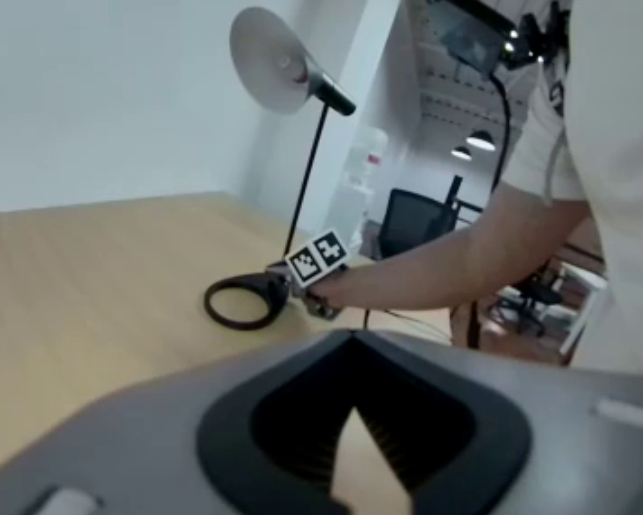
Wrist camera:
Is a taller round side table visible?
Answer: No.
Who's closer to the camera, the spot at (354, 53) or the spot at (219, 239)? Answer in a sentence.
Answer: The spot at (219, 239) is nearer.
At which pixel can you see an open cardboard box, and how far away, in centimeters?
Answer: I can't find the open cardboard box in this picture.
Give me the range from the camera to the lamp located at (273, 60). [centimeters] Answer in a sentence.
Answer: The camera is 28.1 centimeters from the lamp located at (273, 60).
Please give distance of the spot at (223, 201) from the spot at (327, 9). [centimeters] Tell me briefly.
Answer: Best guess: 101.9 centimeters.
